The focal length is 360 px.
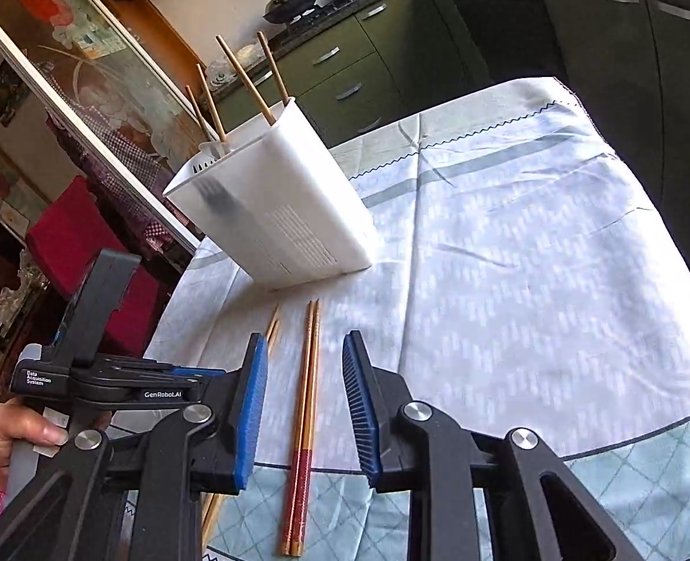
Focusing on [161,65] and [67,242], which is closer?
[67,242]

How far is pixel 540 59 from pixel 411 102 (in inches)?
34.95

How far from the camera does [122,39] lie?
1.113 metres

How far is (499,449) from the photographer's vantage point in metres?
0.076

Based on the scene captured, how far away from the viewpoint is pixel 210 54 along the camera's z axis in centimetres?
179.3

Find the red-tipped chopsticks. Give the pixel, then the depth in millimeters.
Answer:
(306,388), 279 millimeters

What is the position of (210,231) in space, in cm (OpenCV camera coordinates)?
(-12.6, -4.6, 32.0)

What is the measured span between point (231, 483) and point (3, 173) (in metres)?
3.634

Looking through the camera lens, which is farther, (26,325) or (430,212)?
(26,325)

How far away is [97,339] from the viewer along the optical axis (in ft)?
0.598

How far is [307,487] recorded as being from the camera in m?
0.220

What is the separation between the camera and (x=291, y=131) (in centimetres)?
24.1

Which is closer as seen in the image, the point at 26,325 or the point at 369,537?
the point at 369,537

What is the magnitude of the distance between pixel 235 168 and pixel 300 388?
182mm

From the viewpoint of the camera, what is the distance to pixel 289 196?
0.272m

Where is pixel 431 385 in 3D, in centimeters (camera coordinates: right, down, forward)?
(5.9, 7.0, 23.0)

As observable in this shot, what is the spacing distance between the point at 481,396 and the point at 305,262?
0.200 m

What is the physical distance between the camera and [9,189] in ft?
6.872
